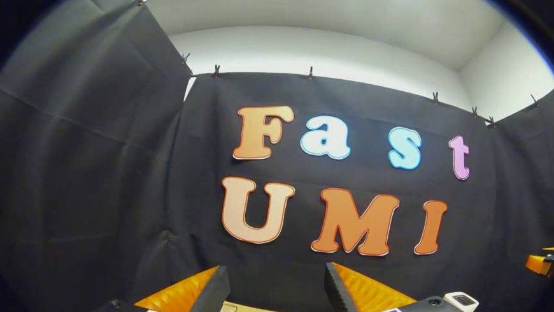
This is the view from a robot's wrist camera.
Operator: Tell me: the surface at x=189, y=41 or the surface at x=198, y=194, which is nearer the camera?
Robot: The surface at x=198, y=194.
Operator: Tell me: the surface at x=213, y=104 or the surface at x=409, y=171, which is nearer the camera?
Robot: The surface at x=409, y=171.
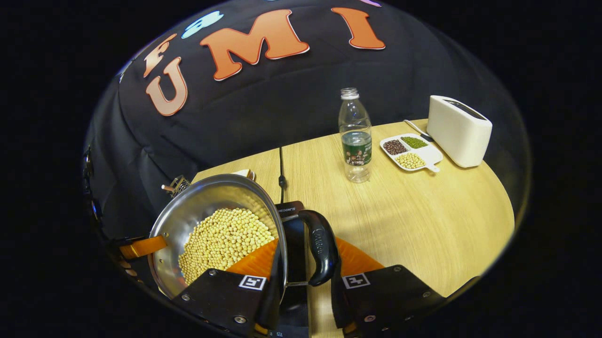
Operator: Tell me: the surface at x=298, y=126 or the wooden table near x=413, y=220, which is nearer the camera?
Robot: The wooden table near x=413, y=220.
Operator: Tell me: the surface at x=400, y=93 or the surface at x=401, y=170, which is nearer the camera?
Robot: The surface at x=401, y=170.
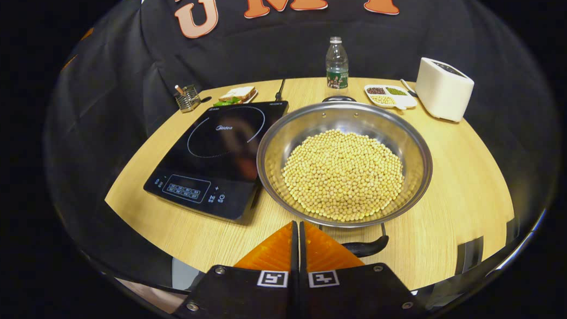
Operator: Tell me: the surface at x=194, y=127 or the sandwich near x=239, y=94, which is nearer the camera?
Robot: The surface at x=194, y=127.
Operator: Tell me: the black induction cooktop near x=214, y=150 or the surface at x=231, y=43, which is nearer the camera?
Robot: The black induction cooktop near x=214, y=150.
